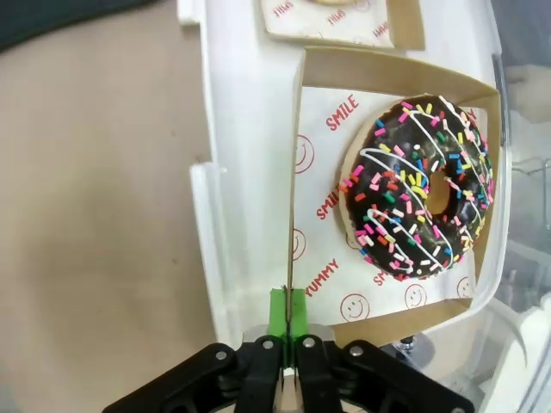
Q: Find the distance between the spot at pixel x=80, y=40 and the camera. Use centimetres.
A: 19 centimetres
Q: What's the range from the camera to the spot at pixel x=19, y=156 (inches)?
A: 8 inches
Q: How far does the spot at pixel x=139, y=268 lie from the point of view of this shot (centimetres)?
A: 23 centimetres
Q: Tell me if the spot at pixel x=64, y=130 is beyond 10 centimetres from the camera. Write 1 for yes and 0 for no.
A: 1
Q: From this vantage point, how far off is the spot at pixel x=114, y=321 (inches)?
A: 10 inches
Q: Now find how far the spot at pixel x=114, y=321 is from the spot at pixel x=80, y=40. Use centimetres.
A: 24 centimetres
